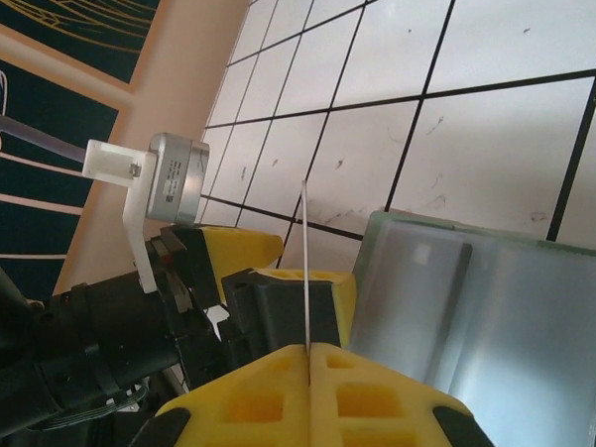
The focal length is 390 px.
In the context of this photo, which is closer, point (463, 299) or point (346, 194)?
point (463, 299)

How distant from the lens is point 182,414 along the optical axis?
6.2cm

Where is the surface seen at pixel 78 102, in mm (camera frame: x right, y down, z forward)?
(-317, -175, 563)

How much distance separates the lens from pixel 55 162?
1.833 ft

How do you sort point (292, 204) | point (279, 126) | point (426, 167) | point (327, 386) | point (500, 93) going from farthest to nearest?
1. point (279, 126)
2. point (292, 204)
3. point (426, 167)
4. point (500, 93)
5. point (327, 386)

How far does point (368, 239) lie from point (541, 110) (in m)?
0.118

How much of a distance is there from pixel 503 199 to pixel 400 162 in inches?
3.03

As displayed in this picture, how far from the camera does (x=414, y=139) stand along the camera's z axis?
0.823 ft

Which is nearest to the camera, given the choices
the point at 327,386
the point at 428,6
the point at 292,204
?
the point at 327,386

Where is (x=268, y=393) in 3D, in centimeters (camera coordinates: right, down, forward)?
(-0.5, 3.1, 7.0)

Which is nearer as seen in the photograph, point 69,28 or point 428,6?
point 428,6

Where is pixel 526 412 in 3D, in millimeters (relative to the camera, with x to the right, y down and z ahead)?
(92, 76, 156)

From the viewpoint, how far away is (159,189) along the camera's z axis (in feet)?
0.596

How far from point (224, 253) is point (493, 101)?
0.195 m

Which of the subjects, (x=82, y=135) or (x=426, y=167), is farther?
(x=82, y=135)

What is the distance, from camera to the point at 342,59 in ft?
1.128

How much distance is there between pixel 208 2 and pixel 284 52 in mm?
275

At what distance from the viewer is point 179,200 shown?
0.186 metres

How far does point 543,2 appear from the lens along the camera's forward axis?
0.205 meters

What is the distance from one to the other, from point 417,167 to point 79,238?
536 millimetres

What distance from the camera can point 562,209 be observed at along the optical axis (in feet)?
0.556

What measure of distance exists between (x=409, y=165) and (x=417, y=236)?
0.168ft

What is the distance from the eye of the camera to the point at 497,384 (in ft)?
0.549
